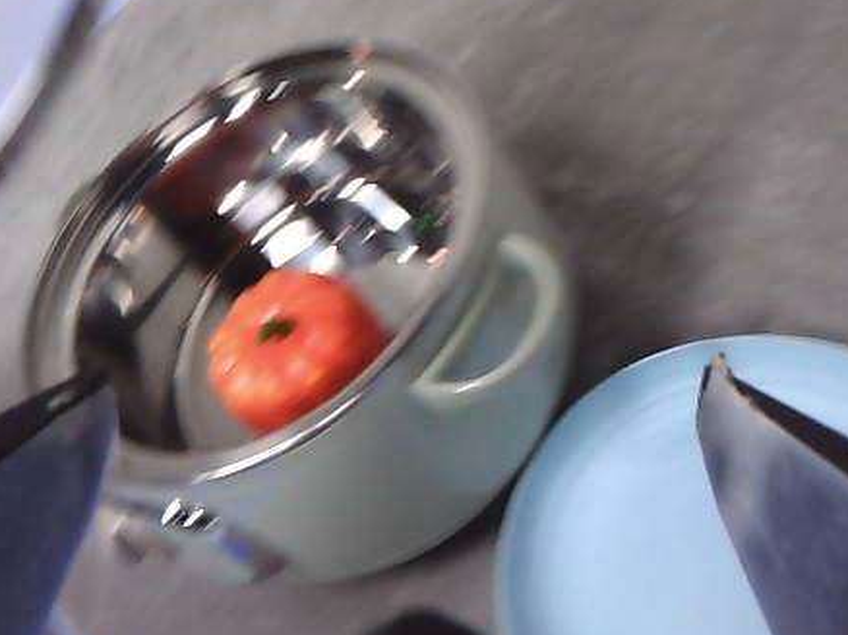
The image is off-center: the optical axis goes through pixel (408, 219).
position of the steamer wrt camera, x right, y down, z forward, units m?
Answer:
(-0.026, 0.065, 0.314)
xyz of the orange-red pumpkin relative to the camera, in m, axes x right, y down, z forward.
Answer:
(-0.051, 0.055, 0.383)
